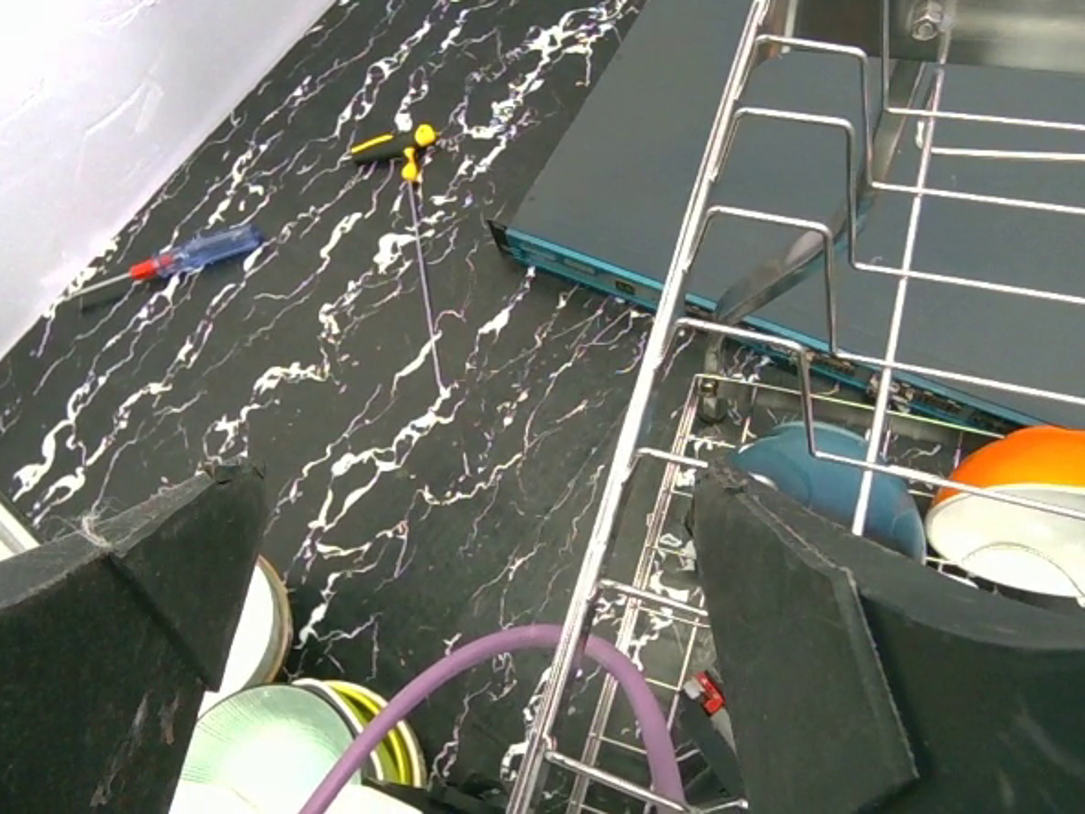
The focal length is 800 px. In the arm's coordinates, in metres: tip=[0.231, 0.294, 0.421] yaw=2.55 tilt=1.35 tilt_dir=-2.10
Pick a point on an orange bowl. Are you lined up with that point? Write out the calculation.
Orange bowl: at (1034, 549)
Going straight down, the gripper lands at: (644, 691)
Offset right in the image ≈ 0.229 m
Offset up in the image ≈ 0.064 m
Image right, in the arm's axes = (cos(yaw), sin(yaw)) = (cos(2.55), sin(2.55)) = (-0.830, 0.558)
Image up, in the arm's axes = (-sin(yaw), cos(yaw)) = (-0.558, -0.830)
Move = offset right × image right + offset up × image up = 0.229 × (-0.830, 0.558) + 0.064 × (-0.558, -0.830) = (-0.226, 0.075) m
Target = tip + move = (0.231, 0.294) + (-0.226, 0.075) = (0.005, 0.369) m
Length of the move = √((-0.226)² + 0.075²) = 0.238 m
Lined up (within 0.02 m)? 0.238 ≥ 0.02, so no
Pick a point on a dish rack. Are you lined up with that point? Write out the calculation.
Dish rack: at (931, 21)
Going straight down, the gripper lands at: (644, 691)
Offset right in the image ≈ 0.122 m
Offset up in the image ≈ 0.142 m
Image right, in the arm's axes = (cos(yaw), sin(yaw)) = (cos(2.55), sin(2.55)) = (-0.830, 0.558)
Image up, in the arm's axes = (-sin(yaw), cos(yaw)) = (-0.558, -0.830)
Move = offset right × image right + offset up × image up = 0.122 × (-0.830, 0.558) + 0.142 × (-0.558, -0.830) = (-0.180, -0.050) m
Target = tip + move = (0.231, 0.294) + (-0.180, -0.050) = (0.051, 0.244) m
Length of the move = √((-0.180)² + (-0.050)²) = 0.187 m
Lined up (within 0.02 m)? 0.187 ≥ 0.02, so no
